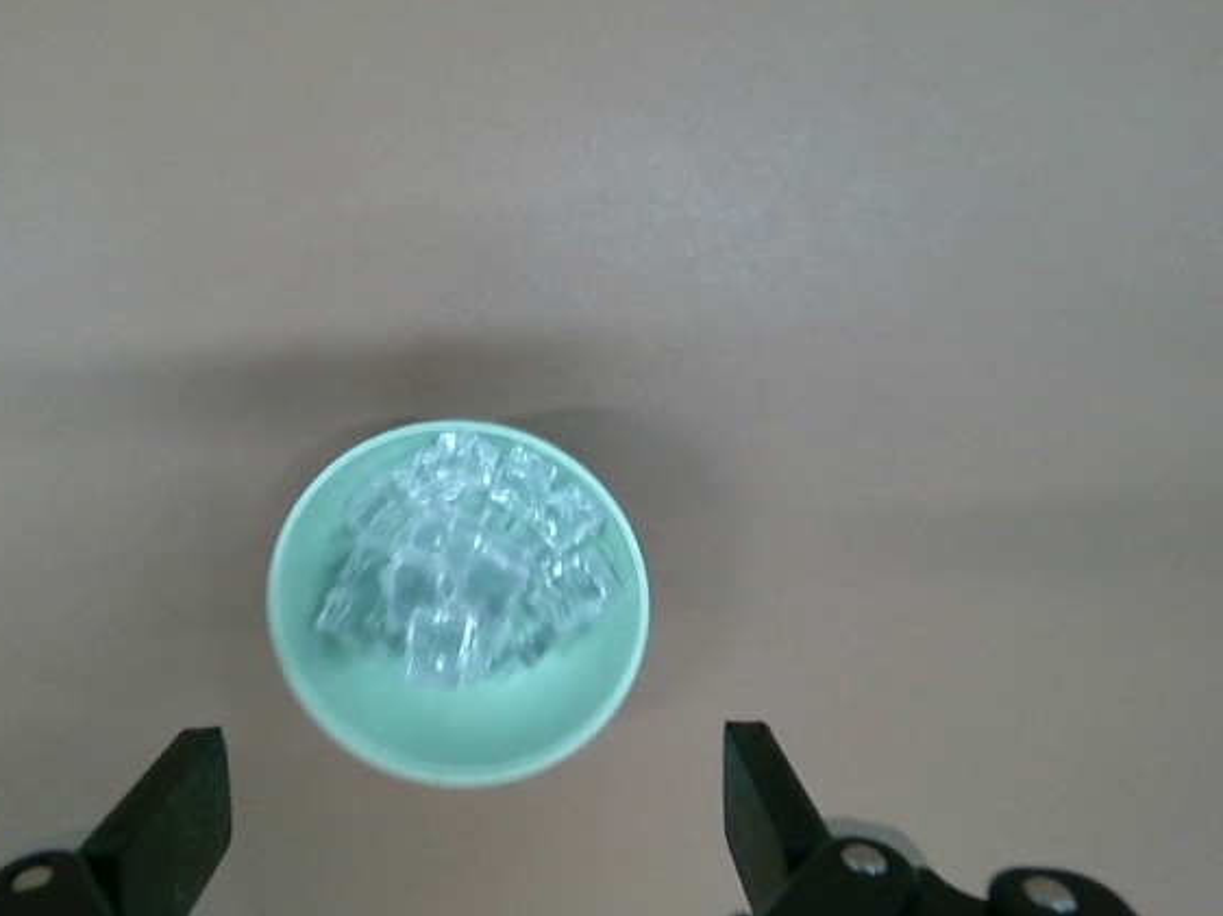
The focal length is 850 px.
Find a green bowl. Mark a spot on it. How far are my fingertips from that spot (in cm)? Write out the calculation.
Where the fingertips would meet: at (476, 740), depth ≈ 16.4 cm
Green bowl: at (499, 729), depth ≈ 31.8 cm
Ahead = object depth - fingertip depth = 31.8 - 16.4 = 15.4 cm
Right of the fingertips ≈ -0.1 cm
Down from the fingertips ≈ 5.2 cm
Distance = √(ahead² + right² + down²) = √(15.4² + (-0.1)² + 5.2²) = 16.3 cm
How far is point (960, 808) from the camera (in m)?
0.359
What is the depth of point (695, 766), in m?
0.360
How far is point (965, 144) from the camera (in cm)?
31.3
